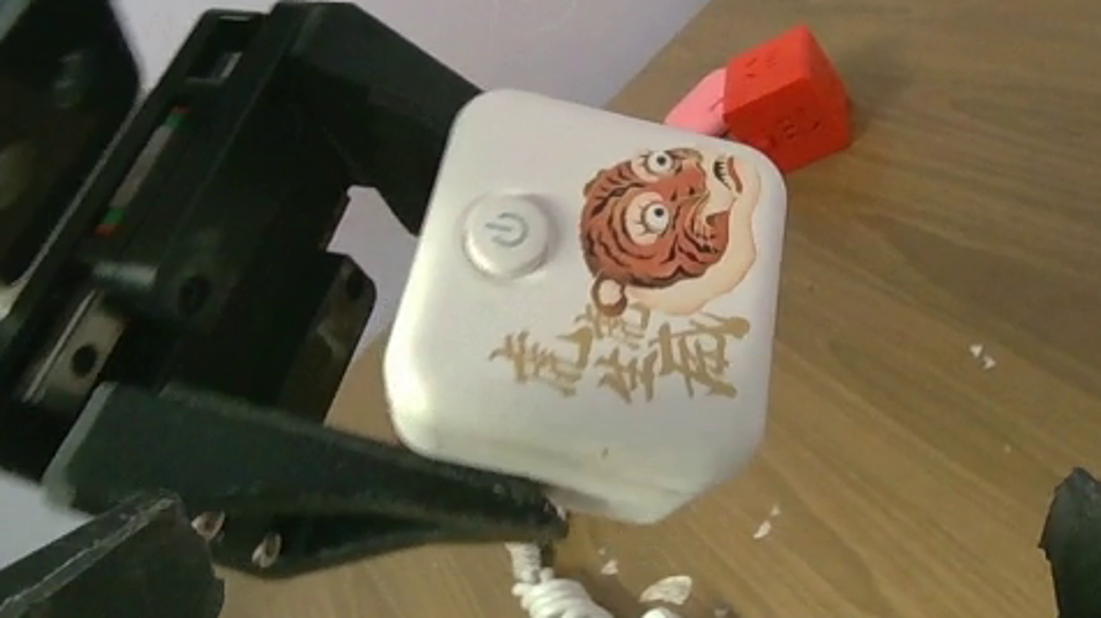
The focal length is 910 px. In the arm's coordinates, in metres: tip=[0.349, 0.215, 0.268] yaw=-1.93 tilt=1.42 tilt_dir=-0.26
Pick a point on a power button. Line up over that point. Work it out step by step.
Power button: at (507, 230)
Spot straight below the gripper: below the picture
Error right in the picture ≈ -0.012 m
Error up in the picture ≈ 0.050 m
Picture right, in the arm's axes = (cos(yaw), sin(yaw)) = (cos(-1.93), sin(-1.93)) = (-0.352, -0.936)
Picture up, in the arm's axes = (-sin(yaw), cos(yaw)) = (0.936, -0.352)
Move = error right × picture right + error up × picture up = -0.012 × (-0.352, -0.936) + 0.050 × (0.936, -0.352) = (0.051, -0.006) m
Target = tip + move = (0.349, 0.215) + (0.051, -0.006) = (0.400, 0.209) m
Length of the move = √(0.051² + (-0.006)²) = 0.051 m
Lined up before moving (within 0.02 m)? 0.051 ≥ 0.02, so no
